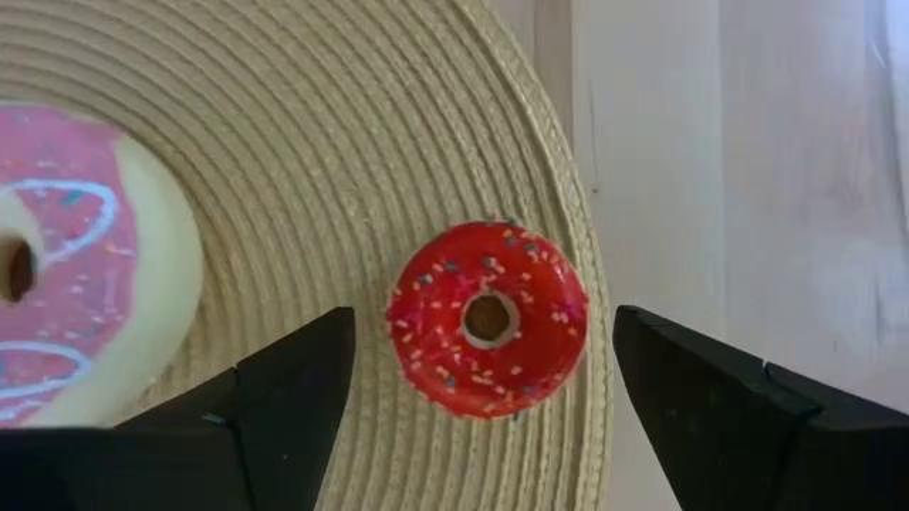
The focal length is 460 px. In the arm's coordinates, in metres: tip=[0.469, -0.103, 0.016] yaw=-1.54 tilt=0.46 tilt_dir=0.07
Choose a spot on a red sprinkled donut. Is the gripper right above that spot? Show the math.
Red sprinkled donut: at (487, 318)
Where the gripper would land: (496, 329)
Gap right in the image ≈ -0.002 m
Gap up in the image ≈ 0.002 m
Image right, in the arm's axes = (cos(yaw), sin(yaw)) = (cos(-1.54), sin(-1.54)) = (0.031, -1.000)
Image up, in the arm's axes = (-sin(yaw), cos(yaw)) = (1.000, 0.031)
Move = gap right × image right + gap up × image up = -0.002 × (0.031, -1.000) + 0.002 × (1.000, 0.031) = (0.002, 0.002) m
Goal = tip + move = (0.469, -0.103) + (0.002, 0.002) = (0.471, -0.101) m
Distance to move = √(0.002² + 0.002²) = 0.003 m
Lined up (within 0.02 m)? 0.003 < 0.02, so yes
